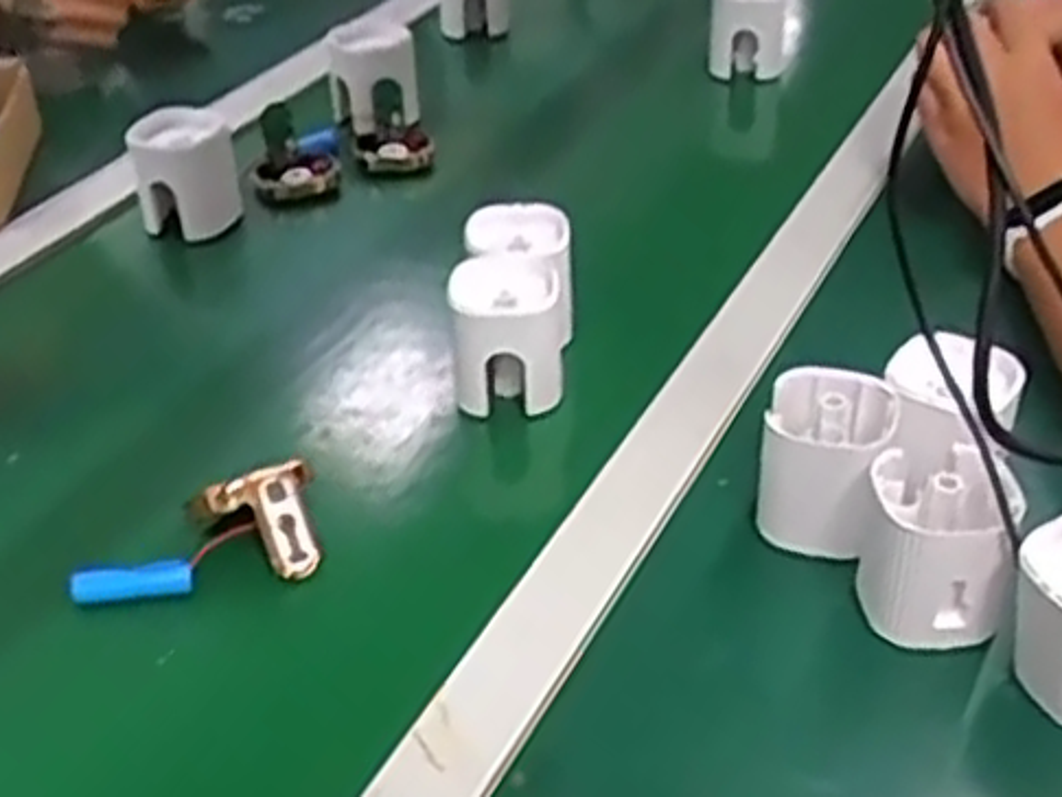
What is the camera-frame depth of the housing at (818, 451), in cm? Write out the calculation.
Opposite edges: (841, 368), (795, 553)
Actual span across the view ~ 8.2 cm
Span in pixels = sqrt((841 - 795)**2 + (553 - 368)**2) = 191 px
Focal length ~ 1350 px
Depth = focal length * actual span / span in pixels = 1350 * 8.2 / 191 = 58.0 cm
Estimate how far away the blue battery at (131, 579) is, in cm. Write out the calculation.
Opposite edges: (69, 587), (194, 574)
Actual span across the view ~ 5.3 cm
Span in pixels = sqrt((194 - 69)**2 + (587 - 574)**2) = 126 px
Depth = focal length * actual span / span in pixels = 1350 * 5.3 / 126 = 56.8 cm
